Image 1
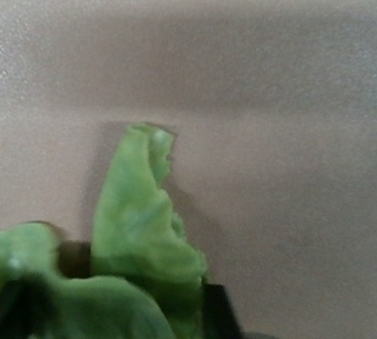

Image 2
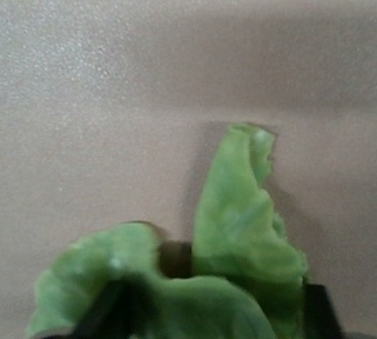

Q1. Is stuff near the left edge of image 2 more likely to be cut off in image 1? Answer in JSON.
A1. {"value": "yes"}

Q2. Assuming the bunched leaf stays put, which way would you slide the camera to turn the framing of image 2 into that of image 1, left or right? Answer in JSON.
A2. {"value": "right"}

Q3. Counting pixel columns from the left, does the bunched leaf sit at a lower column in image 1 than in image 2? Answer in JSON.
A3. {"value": "yes"}

